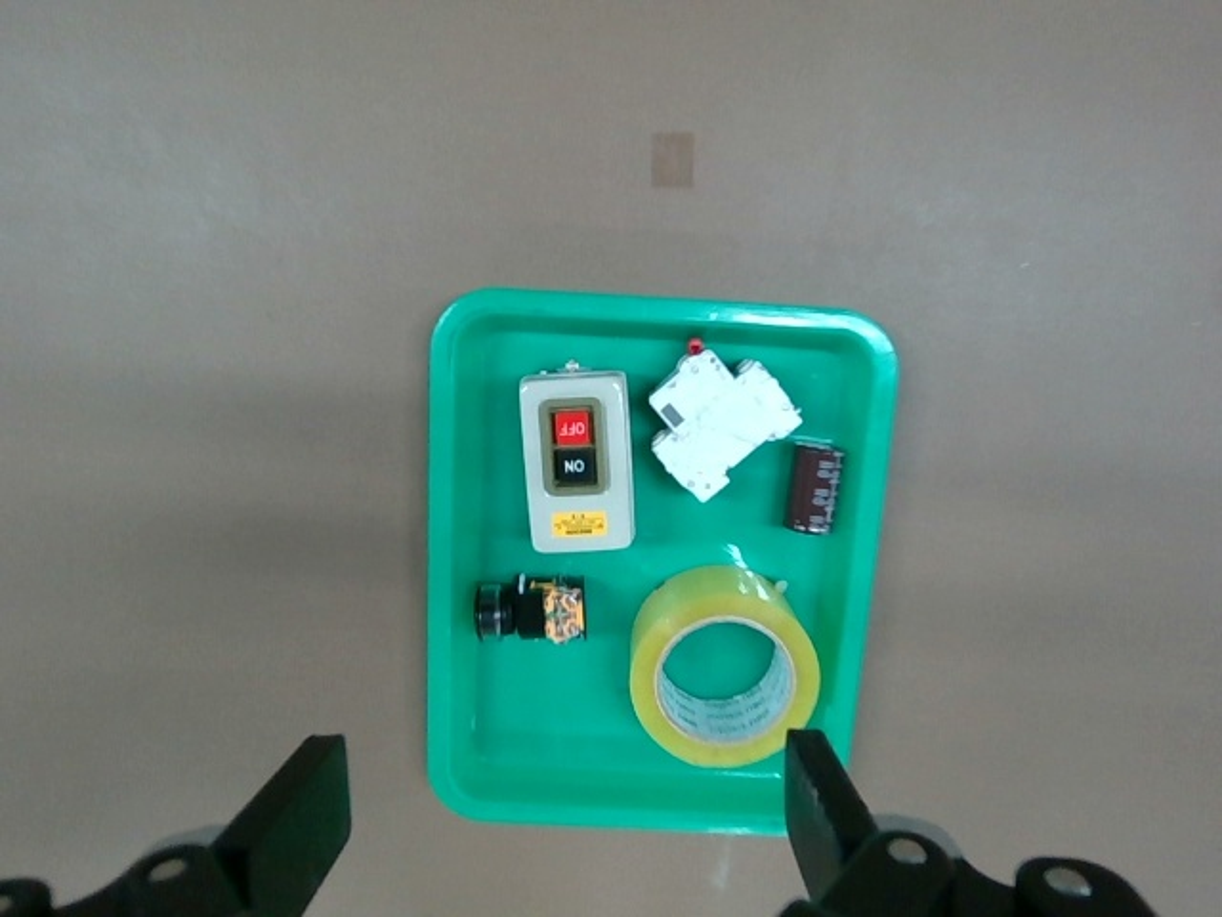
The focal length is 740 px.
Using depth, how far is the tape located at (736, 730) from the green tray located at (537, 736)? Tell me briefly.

Somewhere around 5.2 inches.

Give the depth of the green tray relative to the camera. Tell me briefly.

Approximately 19.3 inches.

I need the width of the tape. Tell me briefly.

The tape: about 4.2 inches.

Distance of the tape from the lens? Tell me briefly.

17.7 inches, roughly.

